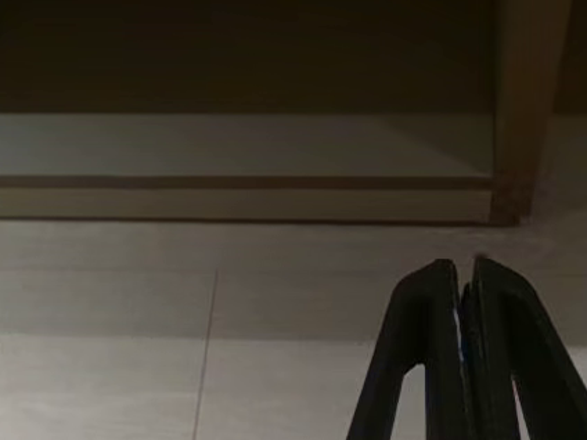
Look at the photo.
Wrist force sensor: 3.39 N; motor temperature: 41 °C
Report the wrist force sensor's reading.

3.39 N

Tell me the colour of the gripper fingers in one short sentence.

The gripper fingers are black.

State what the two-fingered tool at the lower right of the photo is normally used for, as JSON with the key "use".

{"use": "gripping and picking up objects"}

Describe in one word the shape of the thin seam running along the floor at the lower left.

Straight

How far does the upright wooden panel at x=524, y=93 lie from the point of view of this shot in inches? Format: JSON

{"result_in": 28.0}

